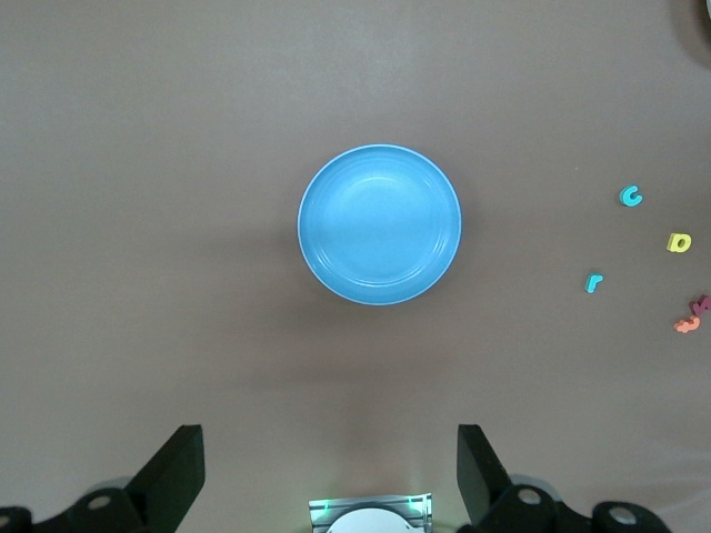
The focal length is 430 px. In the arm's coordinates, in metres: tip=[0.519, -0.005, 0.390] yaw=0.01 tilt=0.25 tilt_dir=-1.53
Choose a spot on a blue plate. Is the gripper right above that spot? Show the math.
Blue plate: pixel (379, 213)
Where the gripper would land: (347, 216)
Error right in the image ≈ 0.040 m
Error up in the image ≈ 0.003 m
Image right, in the arm's axes = (cos(yaw), sin(yaw)) = (cos(0.01), sin(0.01)) = (1.000, 0.010)
Image up, in the arm's axes = (-sin(yaw), cos(yaw)) = (-0.010, 1.000)
Move = error right · image right + error up · image up = 0.040 · (1.000, 0.010) + 0.003 · (-0.010, 1.000) = (0.040, 0.003) m
New position = tip + move = (0.519, -0.005) + (0.040, 0.003) = (0.559, -0.002) m
Length of the move = √(0.040² + 0.003²) = 0.040 m
Lined up (within 0.02 m)? 0.040 ≥ 0.02, so no
